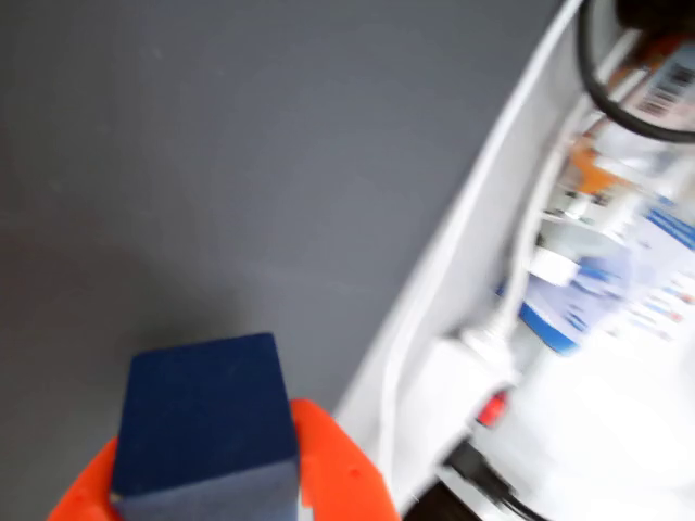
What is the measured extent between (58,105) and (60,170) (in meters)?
0.017

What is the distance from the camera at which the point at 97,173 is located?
0.352 ft

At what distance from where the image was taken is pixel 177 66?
0.107m

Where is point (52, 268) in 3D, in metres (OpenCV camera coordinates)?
(-0.087, 0.001, 0.112)

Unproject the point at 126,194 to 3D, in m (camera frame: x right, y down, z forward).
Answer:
(-0.066, -0.022, 0.115)

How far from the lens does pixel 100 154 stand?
0.347ft

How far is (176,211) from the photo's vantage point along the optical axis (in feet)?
0.416

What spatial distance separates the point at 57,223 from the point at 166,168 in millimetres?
34

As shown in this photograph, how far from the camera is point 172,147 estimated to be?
0.116 meters

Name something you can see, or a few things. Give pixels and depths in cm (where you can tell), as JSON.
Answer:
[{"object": "blue cube", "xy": [204, 419]}, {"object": "dark mat", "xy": [240, 152], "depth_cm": 13.1}]

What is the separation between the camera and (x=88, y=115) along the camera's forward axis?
0.100 metres

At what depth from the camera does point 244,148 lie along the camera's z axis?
131 millimetres

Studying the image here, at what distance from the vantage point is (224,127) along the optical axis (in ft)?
0.405

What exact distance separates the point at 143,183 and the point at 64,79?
0.033 metres

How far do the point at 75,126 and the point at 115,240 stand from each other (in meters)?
0.035
